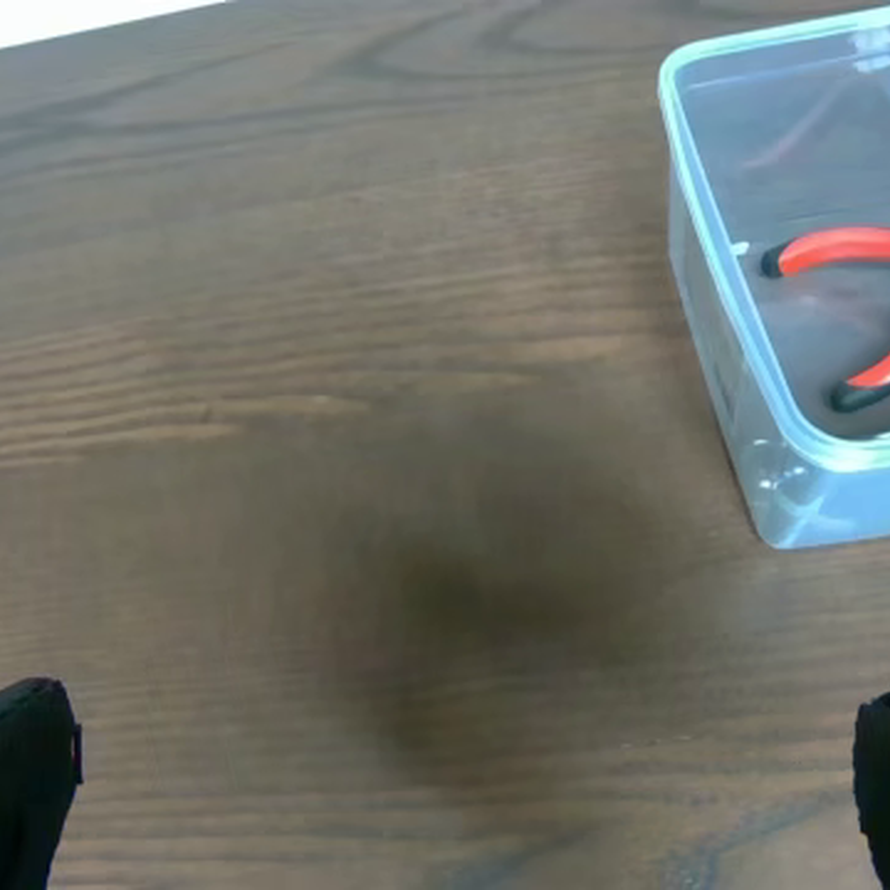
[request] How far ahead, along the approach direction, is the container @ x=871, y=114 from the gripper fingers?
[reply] 0.292 m.
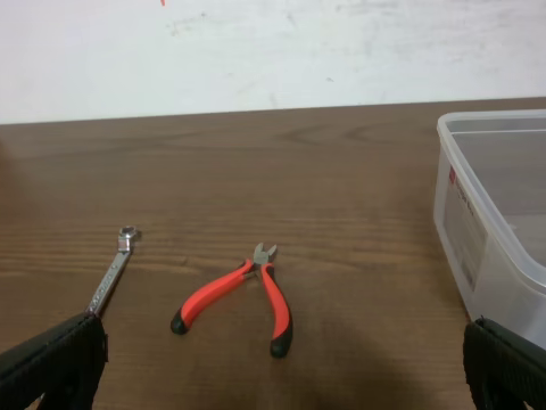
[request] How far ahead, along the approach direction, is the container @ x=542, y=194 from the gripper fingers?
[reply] 0.234 m.
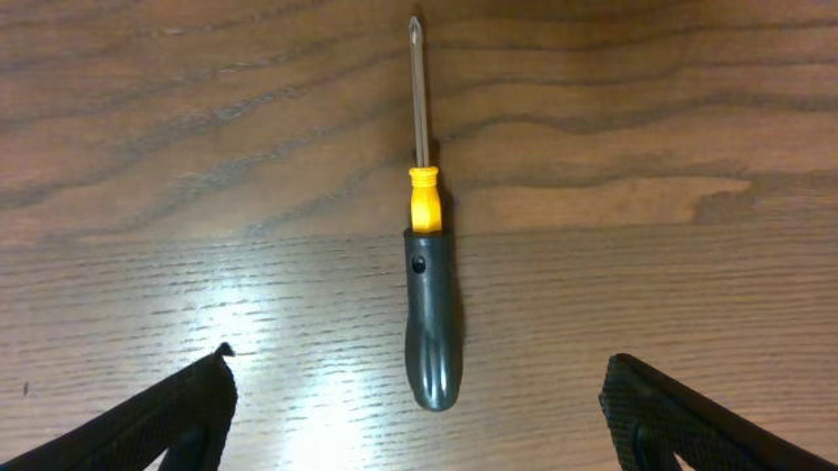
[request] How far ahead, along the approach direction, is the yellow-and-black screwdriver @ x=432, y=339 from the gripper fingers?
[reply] 0.060 m.
